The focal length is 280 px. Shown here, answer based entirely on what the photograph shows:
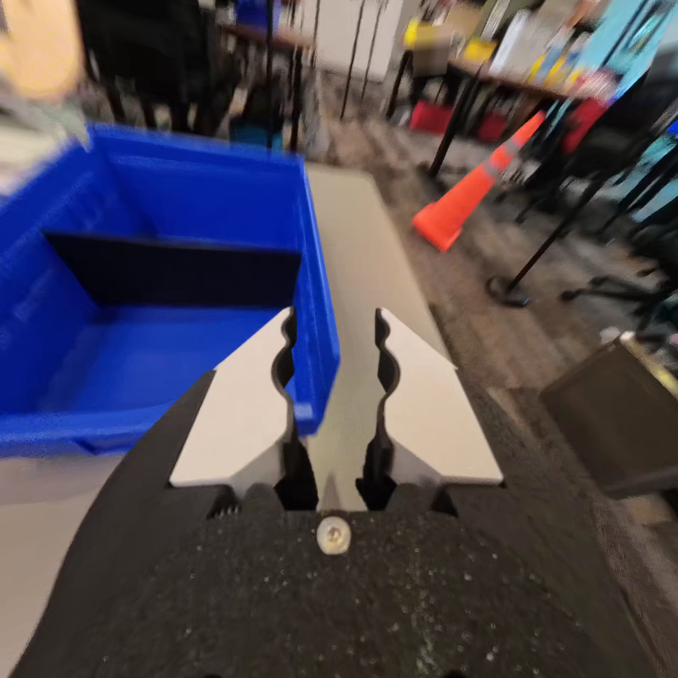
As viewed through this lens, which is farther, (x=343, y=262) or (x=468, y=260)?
(x=468, y=260)

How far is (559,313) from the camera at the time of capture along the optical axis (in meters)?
1.61

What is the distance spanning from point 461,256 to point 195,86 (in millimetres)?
1678

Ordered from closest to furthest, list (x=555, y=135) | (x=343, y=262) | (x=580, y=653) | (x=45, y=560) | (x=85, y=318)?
(x=580, y=653) < (x=45, y=560) < (x=85, y=318) < (x=343, y=262) < (x=555, y=135)

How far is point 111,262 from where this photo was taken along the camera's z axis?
23.5cm

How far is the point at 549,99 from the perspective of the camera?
6.964 feet

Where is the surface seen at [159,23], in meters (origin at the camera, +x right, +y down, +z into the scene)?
(-0.742, -1.302, 1.175)

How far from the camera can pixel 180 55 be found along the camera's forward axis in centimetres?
122.9

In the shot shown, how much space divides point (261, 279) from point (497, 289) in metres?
1.64

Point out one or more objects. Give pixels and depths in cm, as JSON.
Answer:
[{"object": "blue bin", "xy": [110, 366], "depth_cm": 23.5}, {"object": "orange cone", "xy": [466, 198], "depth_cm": 165.3}]

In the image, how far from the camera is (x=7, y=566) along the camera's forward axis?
155 mm

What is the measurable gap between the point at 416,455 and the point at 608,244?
3363mm

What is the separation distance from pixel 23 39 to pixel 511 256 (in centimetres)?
225.4

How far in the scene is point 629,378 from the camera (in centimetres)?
89.1

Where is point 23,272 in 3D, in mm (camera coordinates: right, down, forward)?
(-221, -46, 199)

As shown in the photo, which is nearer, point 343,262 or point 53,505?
point 53,505

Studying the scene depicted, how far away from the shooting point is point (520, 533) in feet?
0.17

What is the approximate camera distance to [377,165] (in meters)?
2.56
